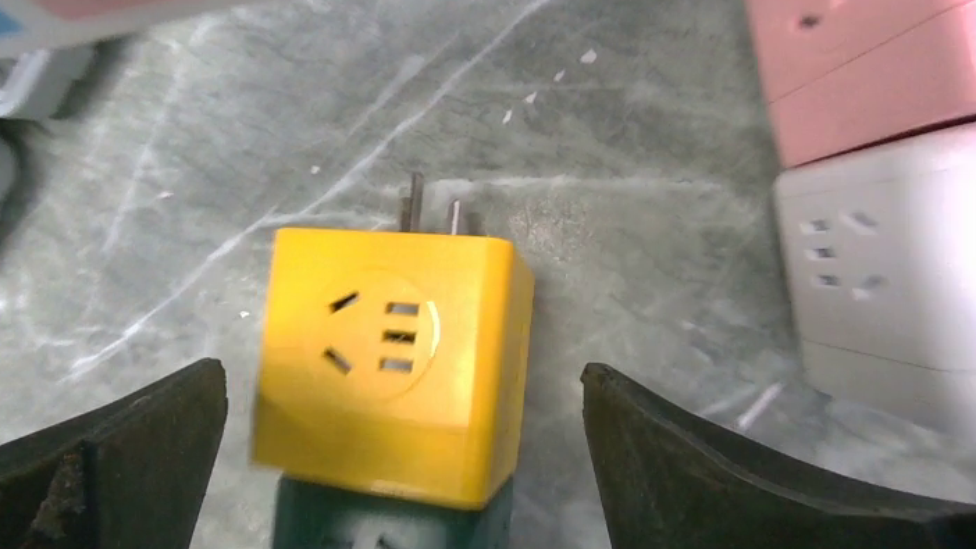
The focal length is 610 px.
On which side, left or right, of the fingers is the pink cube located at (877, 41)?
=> It's right for the pink cube located at (877, 41).
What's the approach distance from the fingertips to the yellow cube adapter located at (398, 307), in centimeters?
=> Something like 0.6cm.
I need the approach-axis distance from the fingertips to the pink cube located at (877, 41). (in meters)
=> Still 0.026m.
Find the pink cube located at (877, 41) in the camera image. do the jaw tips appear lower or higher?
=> The jaw tips are lower in the camera image.
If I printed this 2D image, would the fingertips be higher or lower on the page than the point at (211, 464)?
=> The fingertips are higher in the 2D image.
